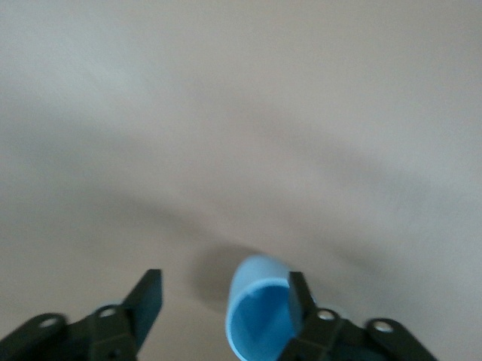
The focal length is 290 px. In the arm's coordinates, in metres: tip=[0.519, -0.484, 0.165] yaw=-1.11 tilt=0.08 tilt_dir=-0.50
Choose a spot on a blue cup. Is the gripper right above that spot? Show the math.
Blue cup: pixel (260, 330)
Spot straight below the gripper: (225, 232)
Error right in the image ≈ 0.033 m
Error up in the image ≈ -0.087 m
Image right, in the arm's axes = (cos(yaw), sin(yaw)) = (cos(-1.11), sin(-1.11)) = (0.445, -0.896)
Image up, in the arm's axes = (-sin(yaw), cos(yaw)) = (0.896, 0.445)
Move = error right · image right + error up · image up = 0.033 · (0.445, -0.896) + (-0.087) · (0.896, 0.445) = (-0.063, -0.068) m
Target = tip + move = (0.519, -0.484) + (-0.063, -0.068) = (0.456, -0.552) m
Length of the move = √((-0.063)² + (-0.068)²) = 0.093 m
Lined up (within 0.02 m)? 0.093 ≥ 0.02, so no
